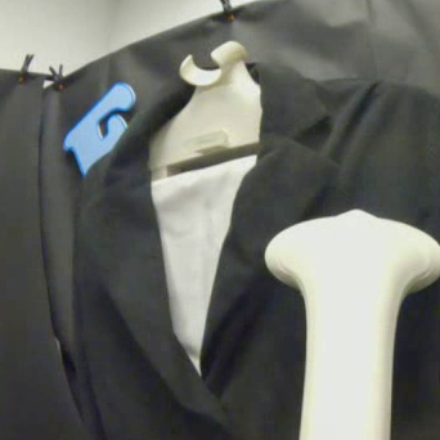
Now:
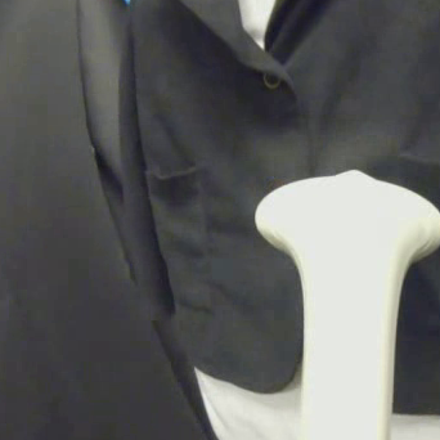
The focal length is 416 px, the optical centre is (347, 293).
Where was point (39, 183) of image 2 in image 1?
[5, 368]
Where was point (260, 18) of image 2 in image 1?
[190, 334]
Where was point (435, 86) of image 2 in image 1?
out of view
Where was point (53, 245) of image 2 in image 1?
[22, 429]
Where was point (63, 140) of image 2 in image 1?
[27, 327]
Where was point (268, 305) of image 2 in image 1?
out of view
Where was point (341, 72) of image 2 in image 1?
[269, 420]
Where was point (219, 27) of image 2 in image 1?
[151, 351]
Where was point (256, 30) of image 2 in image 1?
[188, 347]
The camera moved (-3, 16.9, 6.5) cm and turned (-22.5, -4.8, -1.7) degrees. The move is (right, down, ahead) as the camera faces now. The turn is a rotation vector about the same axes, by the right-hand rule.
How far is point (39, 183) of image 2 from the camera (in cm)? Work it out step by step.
Match in image 1: (5, 368)
Lens distortion: too large to triangulate
Depth by eye ≈ 71.0 cm
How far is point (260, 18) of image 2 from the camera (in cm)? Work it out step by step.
Match in image 1: (190, 334)
Lens distortion: too large to triangulate
Depth by eye ≈ 26.6 cm
